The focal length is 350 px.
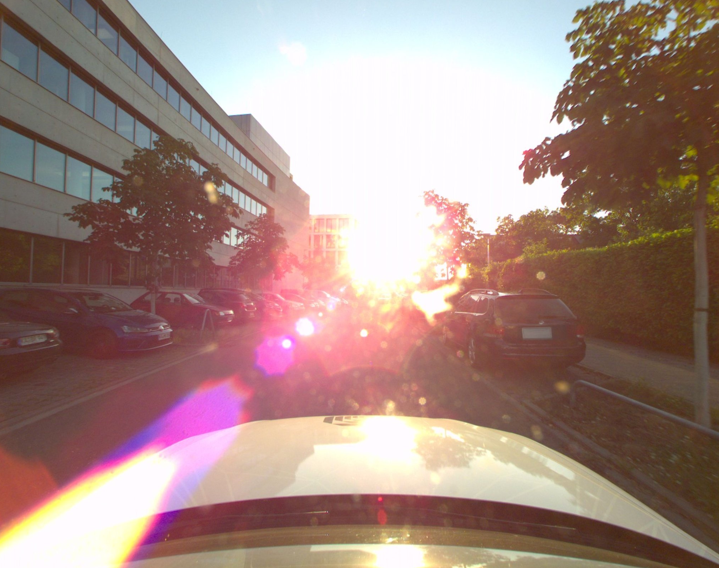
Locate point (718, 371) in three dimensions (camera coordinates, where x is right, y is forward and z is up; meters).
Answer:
(6.13, 6.15, -1.48)

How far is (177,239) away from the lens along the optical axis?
33.4 ft

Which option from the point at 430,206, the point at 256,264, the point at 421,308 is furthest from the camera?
the point at 256,264

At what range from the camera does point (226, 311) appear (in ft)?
42.2

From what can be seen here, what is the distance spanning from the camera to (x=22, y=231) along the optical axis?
37.1 feet

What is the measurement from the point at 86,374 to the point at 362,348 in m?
5.85

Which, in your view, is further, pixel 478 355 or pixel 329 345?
pixel 329 345

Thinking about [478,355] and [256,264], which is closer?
[478,355]

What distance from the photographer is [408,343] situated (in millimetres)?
9821

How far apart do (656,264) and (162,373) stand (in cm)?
1032

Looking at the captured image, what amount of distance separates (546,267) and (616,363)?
19.3 feet

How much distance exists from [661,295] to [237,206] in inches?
438

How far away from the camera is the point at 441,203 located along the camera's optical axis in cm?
1313

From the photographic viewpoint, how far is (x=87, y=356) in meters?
7.37

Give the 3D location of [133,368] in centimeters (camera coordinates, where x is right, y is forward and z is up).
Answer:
(-445, 662, -164)

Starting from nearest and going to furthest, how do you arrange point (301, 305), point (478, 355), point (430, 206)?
point (478, 355) → point (430, 206) → point (301, 305)

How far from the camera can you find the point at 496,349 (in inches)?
228

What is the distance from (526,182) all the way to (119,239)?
10190mm

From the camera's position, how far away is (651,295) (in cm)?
778

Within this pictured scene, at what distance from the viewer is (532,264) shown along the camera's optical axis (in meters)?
13.2

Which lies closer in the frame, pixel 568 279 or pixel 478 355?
pixel 478 355

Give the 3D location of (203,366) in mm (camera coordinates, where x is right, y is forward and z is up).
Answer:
(-3204, 6933, -1671)

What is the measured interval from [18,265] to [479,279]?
137 feet
